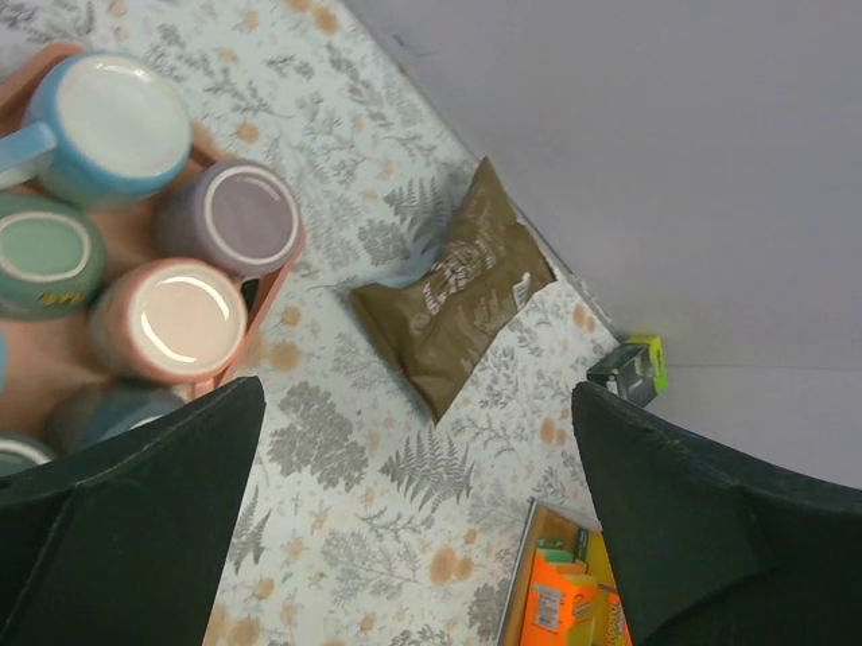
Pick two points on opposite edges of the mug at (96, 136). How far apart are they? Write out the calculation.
Physical span ≈ 9.6 cm
Edge pixels: (82, 205), (115, 54)
Apparent span = √((115 - 82)² + (205 - 54)²) = 155 px
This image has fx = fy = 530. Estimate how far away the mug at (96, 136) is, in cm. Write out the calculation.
Distance from the camera = focal length · physical span / apparent span = 530 · 9.6 / 155 = 32.8 cm
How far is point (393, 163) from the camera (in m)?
0.602
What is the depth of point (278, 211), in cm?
38.5
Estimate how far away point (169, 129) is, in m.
0.330
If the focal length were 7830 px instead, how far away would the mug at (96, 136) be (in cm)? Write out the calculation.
Distance from the camera = focal length · physical span / apparent span = 7830 · 9.6 / 155 = 485.0 cm
